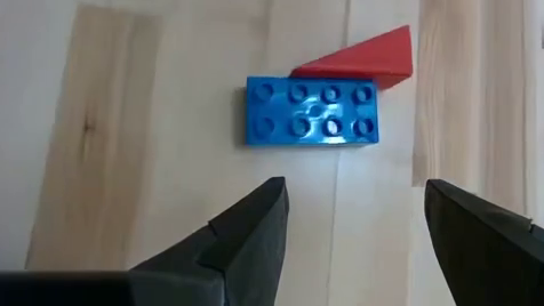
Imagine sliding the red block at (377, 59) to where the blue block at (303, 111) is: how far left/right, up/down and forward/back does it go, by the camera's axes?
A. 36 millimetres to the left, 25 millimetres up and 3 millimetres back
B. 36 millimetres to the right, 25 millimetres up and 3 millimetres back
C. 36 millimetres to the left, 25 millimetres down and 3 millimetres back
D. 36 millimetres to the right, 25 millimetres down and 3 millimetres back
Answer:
C
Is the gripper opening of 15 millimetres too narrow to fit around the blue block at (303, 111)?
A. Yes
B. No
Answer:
A
